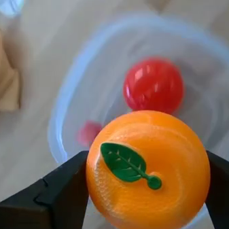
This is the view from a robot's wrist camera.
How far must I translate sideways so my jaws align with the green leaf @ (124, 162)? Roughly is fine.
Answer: left by 1 centimetre
